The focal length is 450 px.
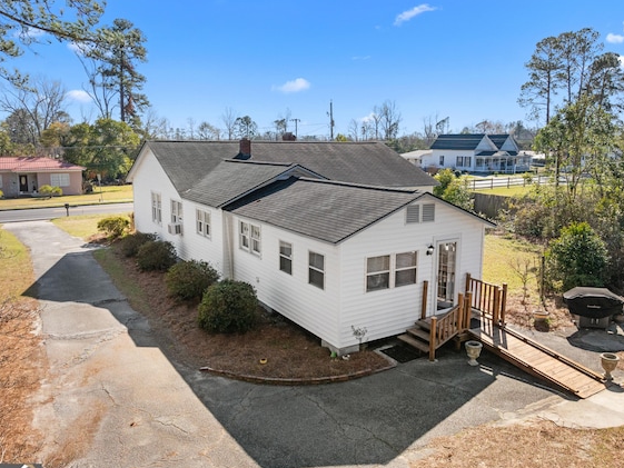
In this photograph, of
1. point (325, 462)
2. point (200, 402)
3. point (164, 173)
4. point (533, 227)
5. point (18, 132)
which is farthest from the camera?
point (18, 132)

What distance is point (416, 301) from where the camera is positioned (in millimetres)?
11460

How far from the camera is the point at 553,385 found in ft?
30.1

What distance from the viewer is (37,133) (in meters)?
69.2

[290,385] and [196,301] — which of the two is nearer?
[290,385]

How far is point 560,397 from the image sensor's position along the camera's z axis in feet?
28.9

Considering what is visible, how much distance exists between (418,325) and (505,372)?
223cm

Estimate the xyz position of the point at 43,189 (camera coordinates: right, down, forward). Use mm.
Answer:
(-25835, -4309, 43676)

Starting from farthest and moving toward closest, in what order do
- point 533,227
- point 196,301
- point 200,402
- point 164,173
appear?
point 533,227, point 164,173, point 196,301, point 200,402

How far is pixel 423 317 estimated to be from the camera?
11553 millimetres

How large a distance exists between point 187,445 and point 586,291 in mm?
10837

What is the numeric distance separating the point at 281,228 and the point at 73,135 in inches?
1973

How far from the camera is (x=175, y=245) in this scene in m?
19.7

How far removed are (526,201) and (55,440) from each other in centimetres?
2467

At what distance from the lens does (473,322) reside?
11.8m

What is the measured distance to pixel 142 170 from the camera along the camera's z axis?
23021mm

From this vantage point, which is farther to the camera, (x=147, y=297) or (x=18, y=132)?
(x=18, y=132)

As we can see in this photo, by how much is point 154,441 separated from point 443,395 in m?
5.38

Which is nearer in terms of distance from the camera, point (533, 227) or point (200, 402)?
point (200, 402)

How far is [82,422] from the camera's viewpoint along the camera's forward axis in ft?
26.6

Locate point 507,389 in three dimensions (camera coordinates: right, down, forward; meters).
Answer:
(3.97, 3.15, 9.15)

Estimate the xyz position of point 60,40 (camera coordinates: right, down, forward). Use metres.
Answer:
(-5.34, -4.11, 9.55)

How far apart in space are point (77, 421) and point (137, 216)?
18049 millimetres
